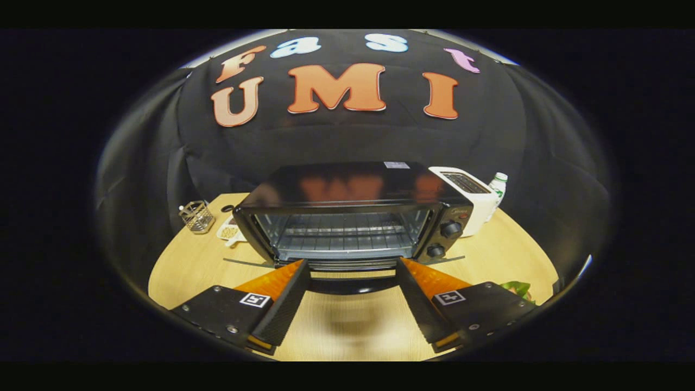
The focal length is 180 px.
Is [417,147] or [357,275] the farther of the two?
[417,147]

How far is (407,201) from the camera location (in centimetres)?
25.2

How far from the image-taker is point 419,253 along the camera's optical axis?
30.1 cm

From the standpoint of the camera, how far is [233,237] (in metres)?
0.439

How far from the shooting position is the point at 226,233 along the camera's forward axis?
0.457 metres

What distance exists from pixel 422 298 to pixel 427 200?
0.629 feet

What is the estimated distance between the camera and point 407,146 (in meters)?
0.674

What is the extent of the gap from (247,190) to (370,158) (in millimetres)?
627

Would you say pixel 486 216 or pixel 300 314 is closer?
pixel 300 314

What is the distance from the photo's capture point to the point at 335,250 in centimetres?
36.1

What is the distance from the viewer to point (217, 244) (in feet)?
1.358

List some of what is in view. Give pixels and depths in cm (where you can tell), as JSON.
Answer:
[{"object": "wire rack", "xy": [342, 239]}, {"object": "round table", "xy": [206, 260], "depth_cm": 33.8}, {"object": "white bottle", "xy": [498, 187], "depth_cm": 38.1}, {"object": "white slot toaster", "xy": [472, 198]}, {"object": "toaster oven", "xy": [347, 217]}, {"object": "small wire basket", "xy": [196, 215]}]

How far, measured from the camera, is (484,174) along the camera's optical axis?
74.8cm

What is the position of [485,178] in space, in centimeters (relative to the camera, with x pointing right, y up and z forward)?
(72.9, 15.2, 76.5)

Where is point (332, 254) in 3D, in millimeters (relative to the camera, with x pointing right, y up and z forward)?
(-42, -123, 355)

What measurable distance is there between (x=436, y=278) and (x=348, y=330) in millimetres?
224

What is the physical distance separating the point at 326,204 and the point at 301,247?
0.568 feet

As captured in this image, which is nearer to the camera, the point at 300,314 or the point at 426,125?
the point at 300,314
